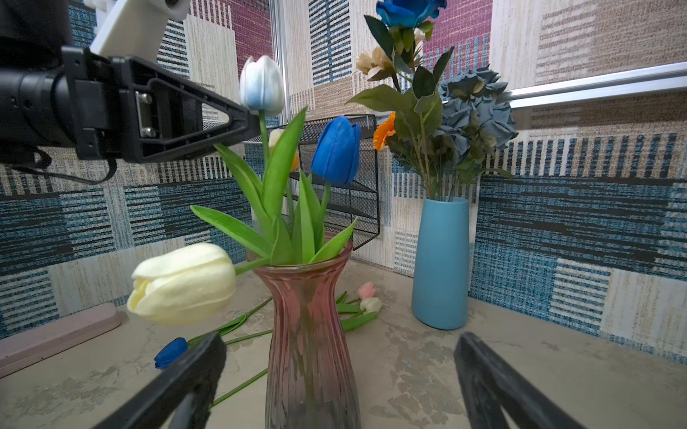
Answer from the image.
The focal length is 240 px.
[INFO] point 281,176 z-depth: 18.8cm
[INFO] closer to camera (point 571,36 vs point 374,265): point 571,36
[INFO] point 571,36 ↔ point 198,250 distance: 59.8cm
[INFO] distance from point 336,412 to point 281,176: 21.2cm
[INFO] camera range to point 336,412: 22.9cm
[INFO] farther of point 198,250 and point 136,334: point 136,334
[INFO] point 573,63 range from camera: 39.8cm
